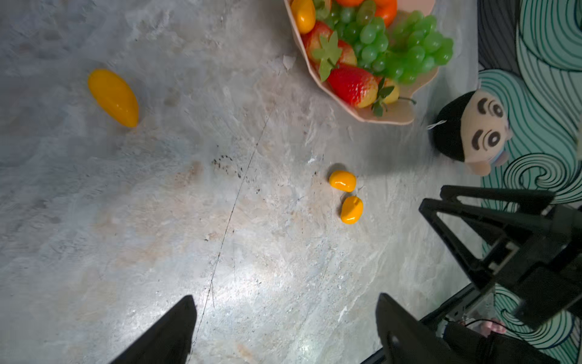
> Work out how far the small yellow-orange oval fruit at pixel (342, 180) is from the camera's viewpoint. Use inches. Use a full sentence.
The camera sees the small yellow-orange oval fruit at pixel (342, 180) at a depth of 10.2 inches.
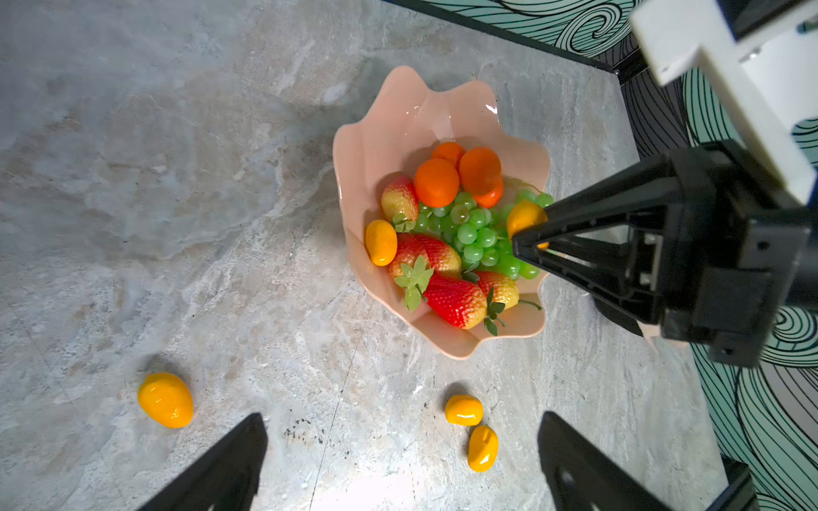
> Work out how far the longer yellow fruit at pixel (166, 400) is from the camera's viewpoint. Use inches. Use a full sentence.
The camera sees the longer yellow fruit at pixel (166, 400) at a depth of 7.3 inches.
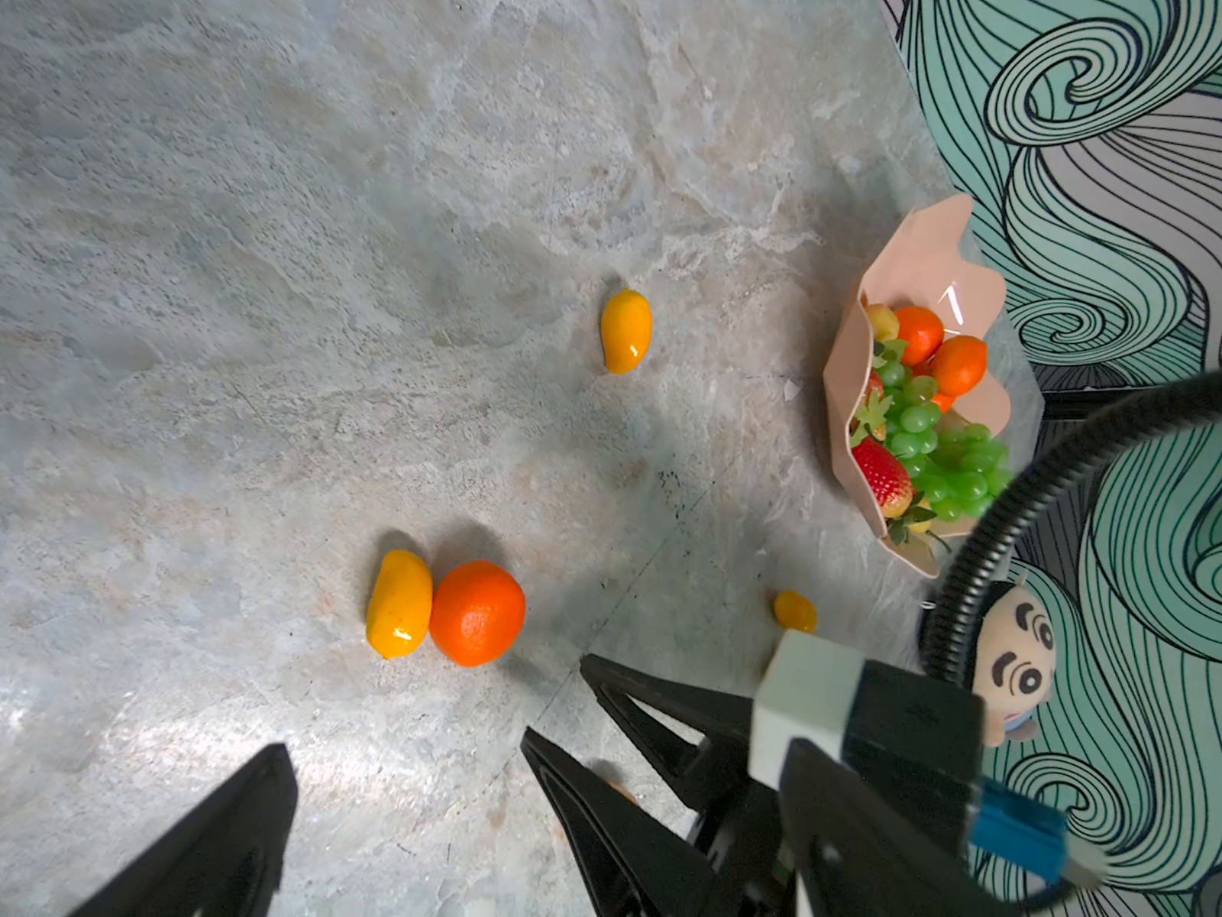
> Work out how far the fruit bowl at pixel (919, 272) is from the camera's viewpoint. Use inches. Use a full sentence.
The camera sees the fruit bowl at pixel (919, 272) at a depth of 15.9 inches.
